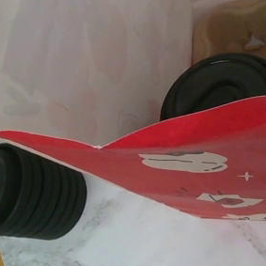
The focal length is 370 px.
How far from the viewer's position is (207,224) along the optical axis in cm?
34.7

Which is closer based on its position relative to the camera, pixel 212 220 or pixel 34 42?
pixel 34 42

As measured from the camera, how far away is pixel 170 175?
186mm

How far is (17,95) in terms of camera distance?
0.517 feet

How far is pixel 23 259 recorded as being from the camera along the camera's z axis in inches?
17.24

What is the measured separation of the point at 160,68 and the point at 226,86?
3.31 inches

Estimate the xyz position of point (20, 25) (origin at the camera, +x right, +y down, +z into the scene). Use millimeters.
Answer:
(-47, -46, 163)

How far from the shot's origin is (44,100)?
171mm

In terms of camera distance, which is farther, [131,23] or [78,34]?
[131,23]

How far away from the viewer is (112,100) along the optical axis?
0.741 feet

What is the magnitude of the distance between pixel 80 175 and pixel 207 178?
26.5 centimetres

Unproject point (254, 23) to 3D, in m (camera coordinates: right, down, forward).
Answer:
(0.123, -0.112, 0.362)

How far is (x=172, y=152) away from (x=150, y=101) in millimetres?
145

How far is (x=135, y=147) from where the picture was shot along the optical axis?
4.28 inches

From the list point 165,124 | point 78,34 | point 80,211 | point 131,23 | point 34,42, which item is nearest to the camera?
point 165,124

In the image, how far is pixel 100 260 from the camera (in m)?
0.390

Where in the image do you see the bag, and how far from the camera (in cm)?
(212, 166), 16.5 cm

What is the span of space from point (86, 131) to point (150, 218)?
20.4cm
